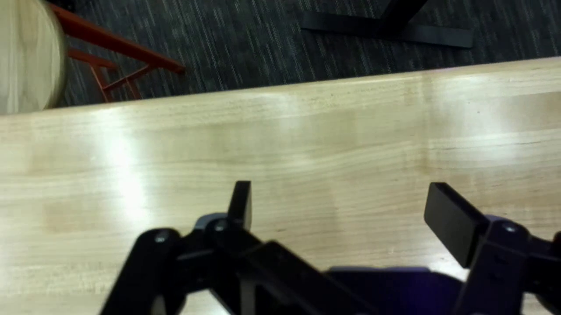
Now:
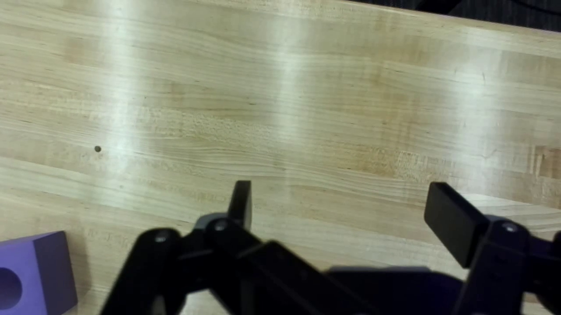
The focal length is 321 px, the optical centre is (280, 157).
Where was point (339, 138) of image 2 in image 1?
[395, 244]
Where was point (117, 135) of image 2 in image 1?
hidden
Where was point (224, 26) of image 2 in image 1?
[221, 146]
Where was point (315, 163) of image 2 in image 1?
hidden
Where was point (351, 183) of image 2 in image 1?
hidden
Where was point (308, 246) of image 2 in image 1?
out of view
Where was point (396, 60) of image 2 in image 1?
[442, 135]
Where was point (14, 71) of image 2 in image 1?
out of view
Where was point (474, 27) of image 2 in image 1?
[529, 71]
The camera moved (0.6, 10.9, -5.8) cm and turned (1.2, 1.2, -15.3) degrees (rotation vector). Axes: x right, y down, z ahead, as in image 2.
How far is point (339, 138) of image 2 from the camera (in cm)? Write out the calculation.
In image 1: (395, 244)
Lens distortion: small
Without the rotation = (395, 244) rotated by (-1.2, -1.2, 15.3) degrees = (360, 277)
Parallax in y = 277 - 138 = 139 px
Pixels from centre = 277 - 157 = 120 px
Depth = (focal length * move down - pixels from centre * move ahead) / parallax = (321 * 10.9 - 120 * (-5.8)) / 139 = (3498.9 - (-696)) / 139 = 4194.9 / 139 = 30.2 cm
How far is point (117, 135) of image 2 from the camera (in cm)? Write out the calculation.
In image 1: hidden, so can't triangulate
Estimated depth ≈ 31.7 cm
